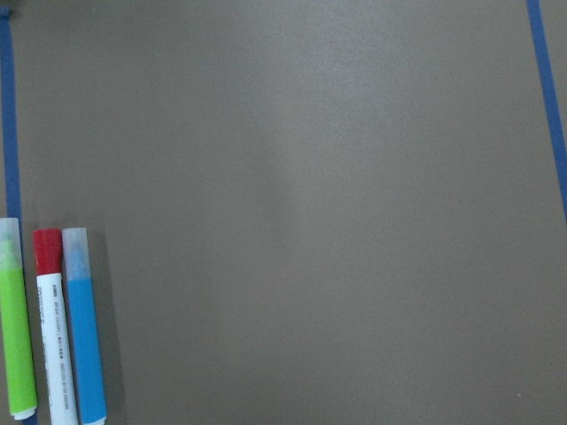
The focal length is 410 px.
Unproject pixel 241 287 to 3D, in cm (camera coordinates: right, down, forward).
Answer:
(-3.0, 5.4, 29.0)

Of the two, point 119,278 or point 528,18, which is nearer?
point 119,278

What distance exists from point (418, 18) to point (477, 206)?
0.498ft

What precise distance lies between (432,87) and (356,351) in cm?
20.4

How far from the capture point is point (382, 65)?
31.1 centimetres

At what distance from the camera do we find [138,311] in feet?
0.938

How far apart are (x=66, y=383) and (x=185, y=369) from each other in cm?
7.7

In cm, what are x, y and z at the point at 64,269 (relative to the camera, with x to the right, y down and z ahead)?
(-15.3, 4.1, 28.5)

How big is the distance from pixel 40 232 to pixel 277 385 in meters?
0.194

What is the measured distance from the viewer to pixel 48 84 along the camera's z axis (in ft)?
0.984

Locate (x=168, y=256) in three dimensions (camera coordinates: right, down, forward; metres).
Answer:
(-0.082, 0.032, 0.290)

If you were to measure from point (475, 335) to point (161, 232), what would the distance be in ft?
0.773

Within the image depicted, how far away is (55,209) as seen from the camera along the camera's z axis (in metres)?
0.291

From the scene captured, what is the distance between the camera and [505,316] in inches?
11.55

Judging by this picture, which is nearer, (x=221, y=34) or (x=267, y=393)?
(x=267, y=393)

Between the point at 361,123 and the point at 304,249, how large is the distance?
0.103m

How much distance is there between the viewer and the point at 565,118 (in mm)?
311

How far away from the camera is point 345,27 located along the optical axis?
31.3 centimetres

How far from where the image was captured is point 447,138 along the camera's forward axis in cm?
30.6

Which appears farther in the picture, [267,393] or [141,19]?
[141,19]

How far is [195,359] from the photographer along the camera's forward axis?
28.3 centimetres
